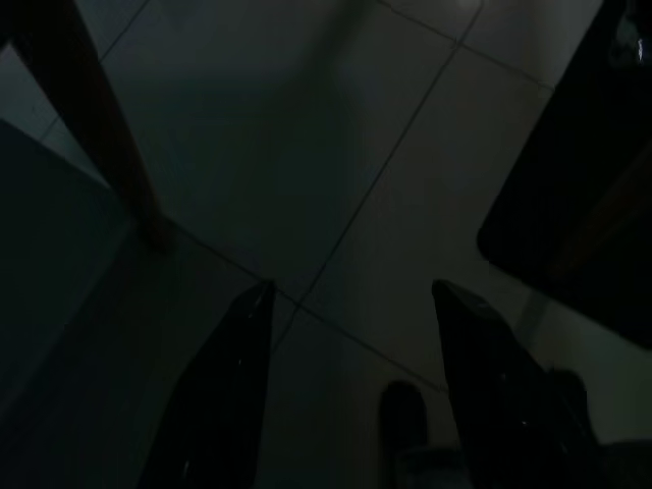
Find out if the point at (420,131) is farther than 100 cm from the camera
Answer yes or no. No.
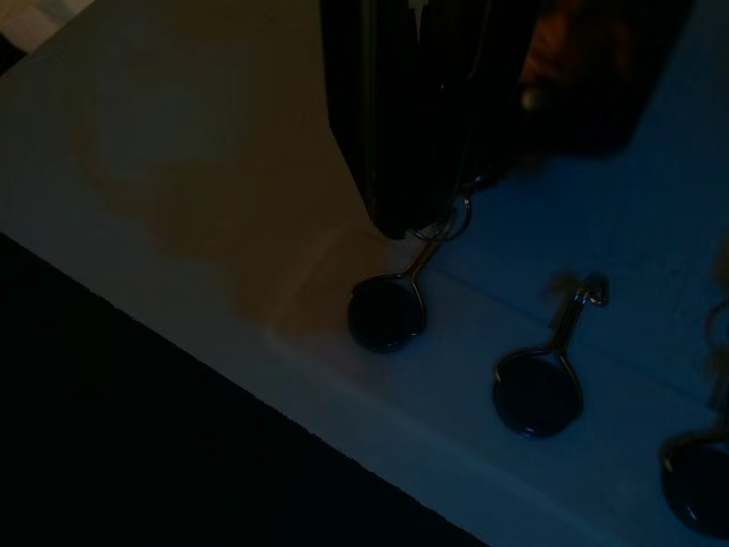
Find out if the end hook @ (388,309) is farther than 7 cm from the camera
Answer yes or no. Yes.
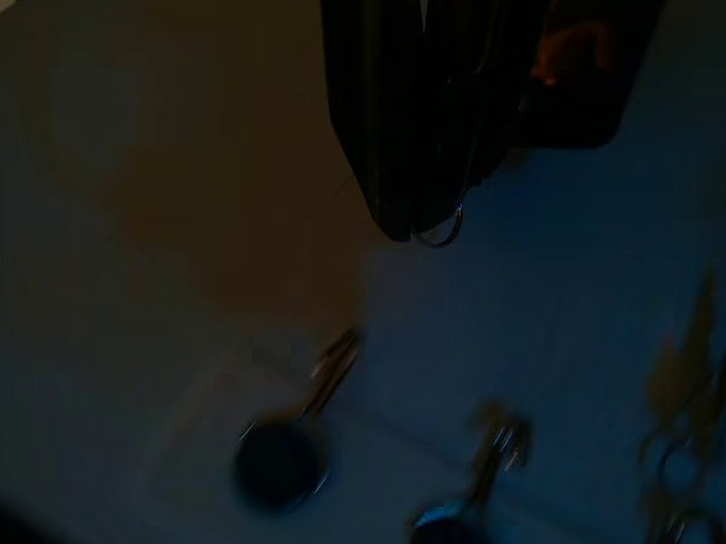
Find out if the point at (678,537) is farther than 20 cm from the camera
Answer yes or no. No.
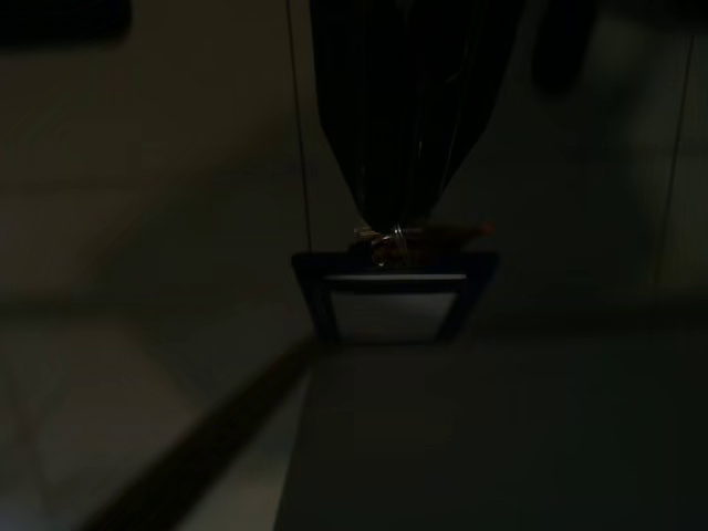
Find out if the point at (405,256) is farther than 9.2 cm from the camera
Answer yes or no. Yes.
